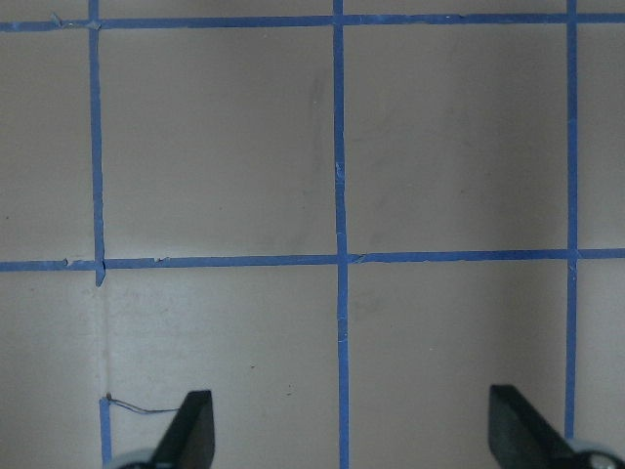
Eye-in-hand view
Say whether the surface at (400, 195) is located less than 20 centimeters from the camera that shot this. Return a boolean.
false
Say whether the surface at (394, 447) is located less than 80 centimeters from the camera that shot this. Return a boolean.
true
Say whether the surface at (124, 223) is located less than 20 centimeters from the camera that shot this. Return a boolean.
false
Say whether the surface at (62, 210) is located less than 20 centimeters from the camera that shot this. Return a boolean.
false
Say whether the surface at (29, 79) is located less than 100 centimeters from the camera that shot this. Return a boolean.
true
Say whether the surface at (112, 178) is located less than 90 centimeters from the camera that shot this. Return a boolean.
true
